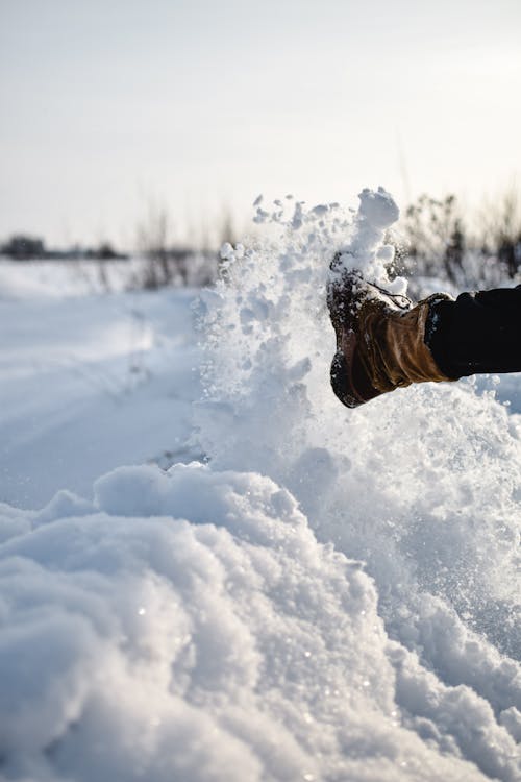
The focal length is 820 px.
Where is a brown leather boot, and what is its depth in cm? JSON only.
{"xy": [376, 339], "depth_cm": 144.0}
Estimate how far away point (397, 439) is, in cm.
148.7
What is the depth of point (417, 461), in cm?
146.3
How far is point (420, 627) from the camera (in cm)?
118.5
